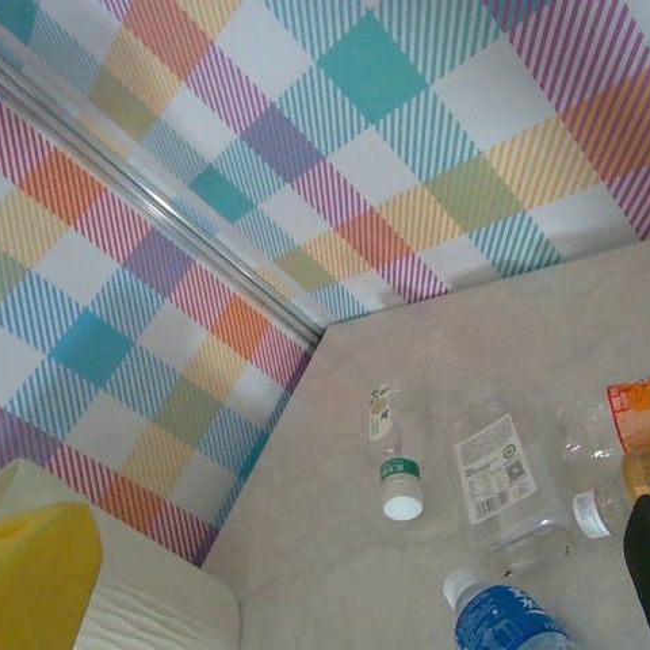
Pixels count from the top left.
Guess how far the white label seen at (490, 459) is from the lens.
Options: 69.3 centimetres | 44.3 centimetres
44.3 centimetres
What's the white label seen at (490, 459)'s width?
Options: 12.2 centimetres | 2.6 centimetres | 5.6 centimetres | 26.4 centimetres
5.6 centimetres
